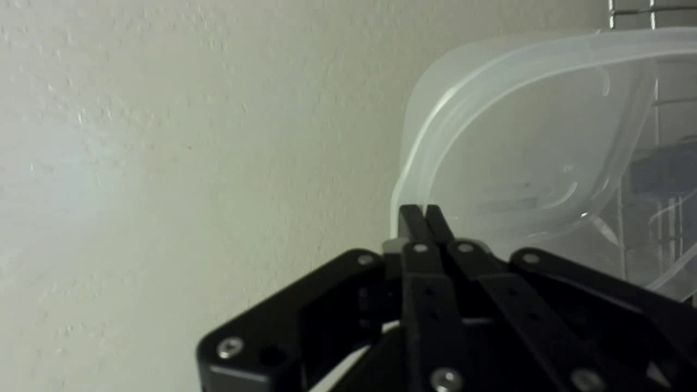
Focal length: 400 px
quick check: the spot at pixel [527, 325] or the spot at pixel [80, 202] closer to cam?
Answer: The spot at pixel [527, 325].
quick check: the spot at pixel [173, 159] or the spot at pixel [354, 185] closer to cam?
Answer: The spot at pixel [173, 159].
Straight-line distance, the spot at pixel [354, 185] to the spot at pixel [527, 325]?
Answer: 324 millimeters.
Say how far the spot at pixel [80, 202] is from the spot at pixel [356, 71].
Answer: 270 millimeters.
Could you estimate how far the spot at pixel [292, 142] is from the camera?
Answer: 380 millimeters.
